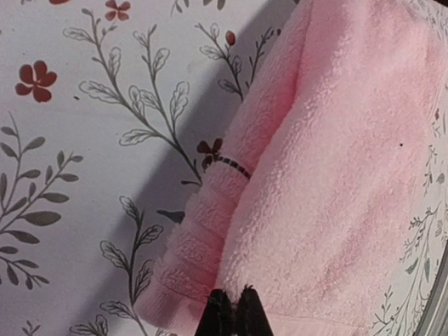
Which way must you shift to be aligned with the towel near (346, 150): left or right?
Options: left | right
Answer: right
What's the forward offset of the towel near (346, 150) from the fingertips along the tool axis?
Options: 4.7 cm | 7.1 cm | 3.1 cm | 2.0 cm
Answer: 7.1 cm
